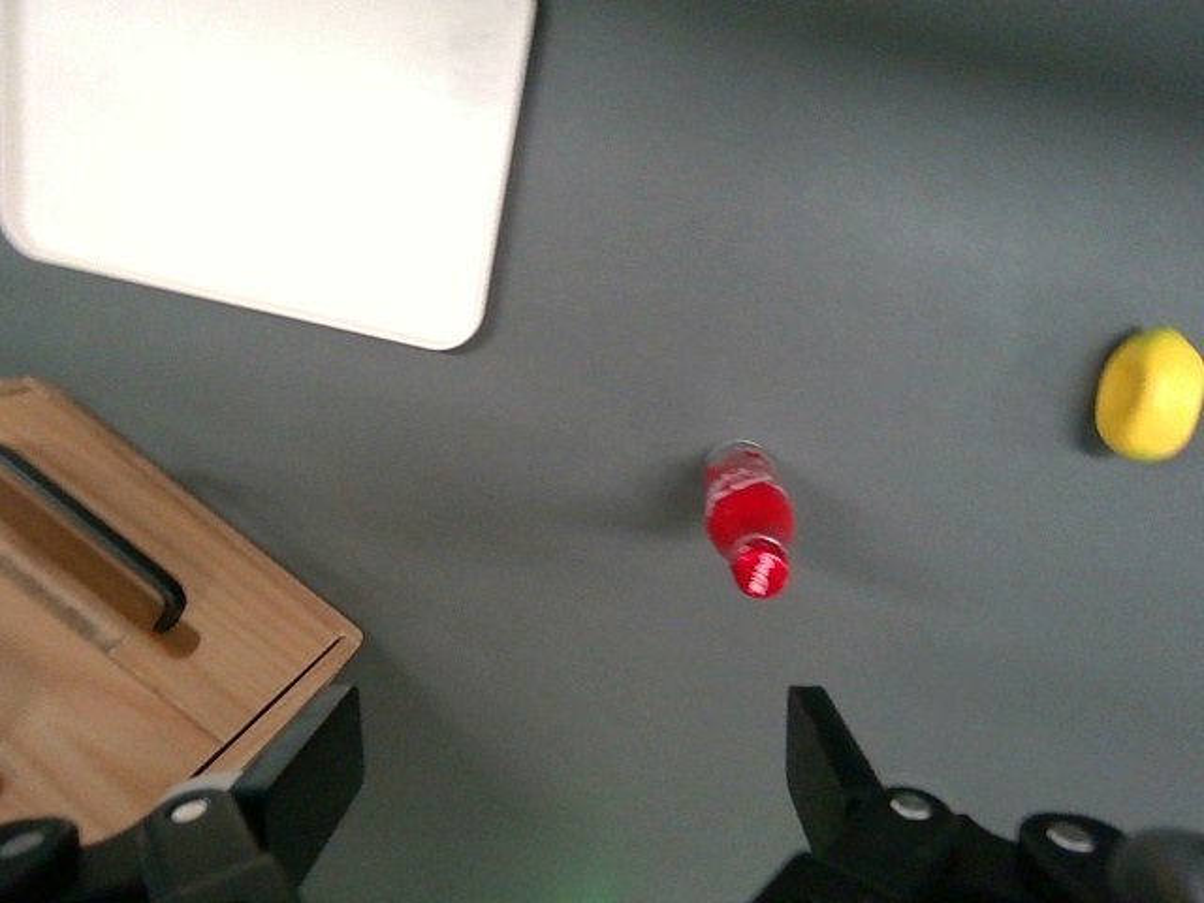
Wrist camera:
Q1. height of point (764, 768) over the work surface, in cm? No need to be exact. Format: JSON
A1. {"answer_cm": 0}

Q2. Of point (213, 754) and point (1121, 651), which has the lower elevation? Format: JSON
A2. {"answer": "point (1121, 651)"}

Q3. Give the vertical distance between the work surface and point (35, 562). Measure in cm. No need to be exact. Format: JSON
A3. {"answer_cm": 15}

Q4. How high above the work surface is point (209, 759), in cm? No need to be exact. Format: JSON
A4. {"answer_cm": 19}

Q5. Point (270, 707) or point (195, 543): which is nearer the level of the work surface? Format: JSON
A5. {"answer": "point (195, 543)"}

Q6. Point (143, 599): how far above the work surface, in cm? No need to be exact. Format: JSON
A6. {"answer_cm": 12}

